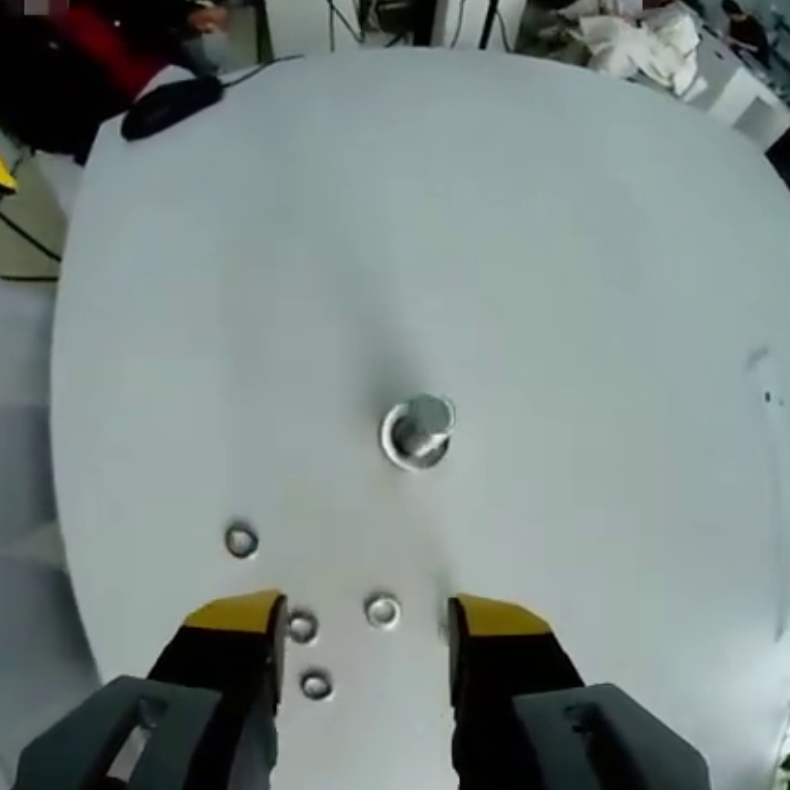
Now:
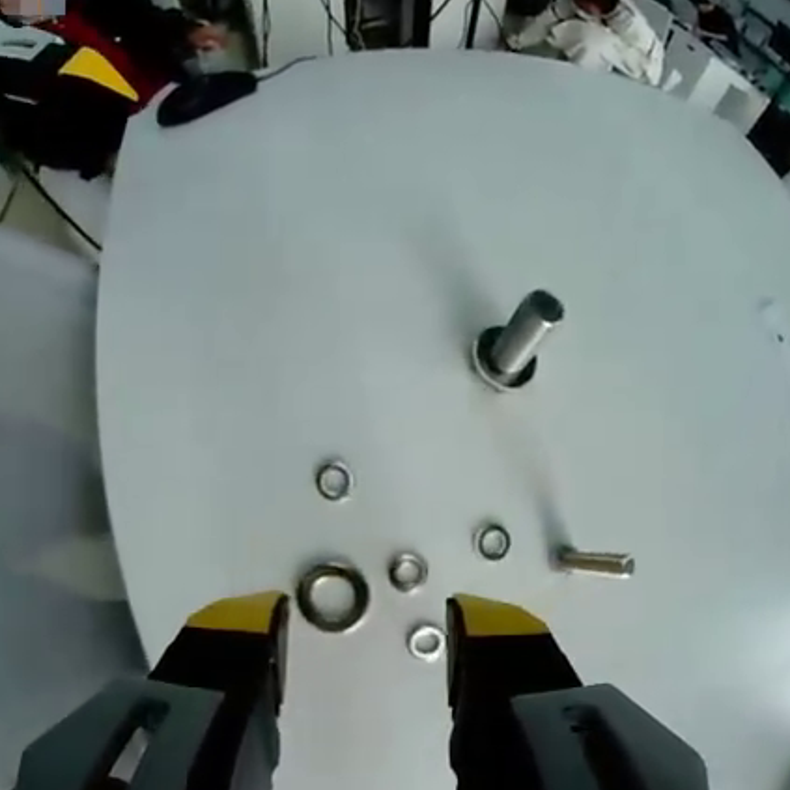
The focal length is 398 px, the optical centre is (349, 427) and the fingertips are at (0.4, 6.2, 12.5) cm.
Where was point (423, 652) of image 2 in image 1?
[315, 696]
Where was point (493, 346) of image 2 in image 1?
[397, 432]
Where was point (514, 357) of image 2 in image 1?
[421, 442]
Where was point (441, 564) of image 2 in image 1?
[331, 625]
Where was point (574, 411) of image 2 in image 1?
[489, 493]
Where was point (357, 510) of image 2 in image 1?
[261, 569]
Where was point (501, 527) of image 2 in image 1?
[394, 597]
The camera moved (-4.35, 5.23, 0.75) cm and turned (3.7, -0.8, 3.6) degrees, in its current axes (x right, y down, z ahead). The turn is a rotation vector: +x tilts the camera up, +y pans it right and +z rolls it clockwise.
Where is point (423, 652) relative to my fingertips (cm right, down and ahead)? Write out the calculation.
In image 1: (315, 696)
Lens distortion: too large to triangulate
Depth by eye: about 16.8 cm
Right of the camera: about 3.5 cm
Down from the camera: about 10.9 cm
From the fingertips = (right, down, depth) - fingertips = (3.5, 10.9, 16.8) - (0.4, 6.2, 12.5) = (3.1, 4.7, 4.3) cm
Would closing now pinch that exact spot? no
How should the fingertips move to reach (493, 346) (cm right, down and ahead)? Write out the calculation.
In image 1: (397, 432)
Lens distortion: small
Corrected for the turn = (397, 432) rotated by (-3.7, 0.8, -3.6) degrees = (404, 455)
Disparity in y = 455 - 346 = 109 px
Pixels from centre = 455 - 427 = 28 px
Depth = (focal length * move down - pixels from centre * move ahead) / disparity = (398 * 5.23 - 28 * 0.75) / 109 = (2081.54 - 21) / 109 = 2060.54 / 109 = 18.9 cm
Right of the camera: about 7.3 cm
Down from the camera: about -4.1 cm
From the fingertips = (right, down, depth) - fingertips = (7.3, -4.1, 18.9) - (0.4, 6.2, 12.5) = (6.9, -10.3, 6.4) cm
Would closing now pinch that exact spot? no
